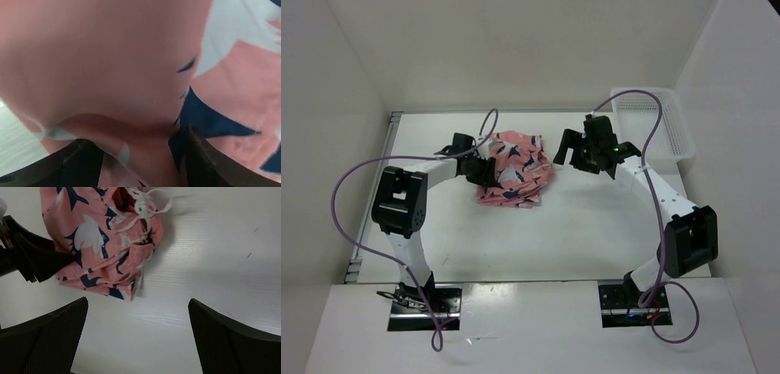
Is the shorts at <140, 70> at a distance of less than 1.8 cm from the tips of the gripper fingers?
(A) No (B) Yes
A

